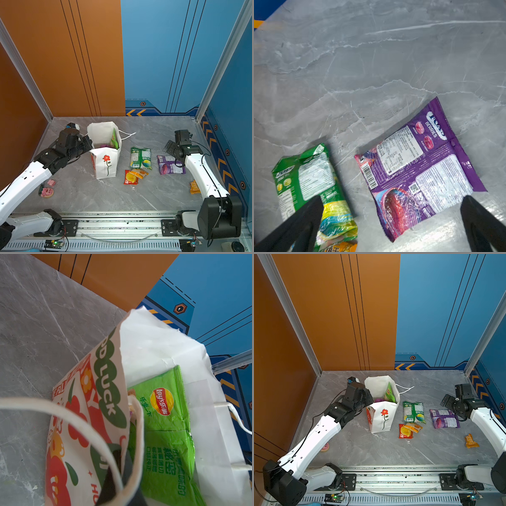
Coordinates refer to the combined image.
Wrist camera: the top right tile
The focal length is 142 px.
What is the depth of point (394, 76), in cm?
25.1
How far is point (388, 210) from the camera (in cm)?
20.9
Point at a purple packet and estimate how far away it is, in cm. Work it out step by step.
Pixel: (419, 168)
Edges: (371, 193), (460, 144)
Span in pixels = sqrt((460 - 371)**2 + (193 - 144)**2) = 102 px
Real span ~ 14.6 cm
Distance = focal length * real span / span in pixels = 142 * 14.6 / 102 = 20.3 cm
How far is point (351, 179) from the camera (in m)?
0.256
